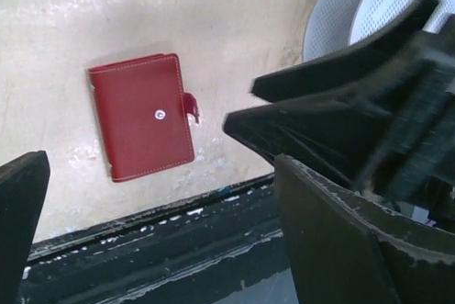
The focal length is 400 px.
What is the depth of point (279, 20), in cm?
42.8
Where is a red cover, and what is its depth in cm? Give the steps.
Pixel: (143, 100)
Opposite edges: (135, 59), (160, 170)
Size in pixels = √((160 − 135)² + (170 − 59)²) = 114 px
Real size ≈ 10.5 cm
Distance = focal length × real size ÷ size in pixels = 400 × 10.5 ÷ 114 = 36.8 cm
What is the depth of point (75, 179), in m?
0.351
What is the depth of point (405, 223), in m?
0.084
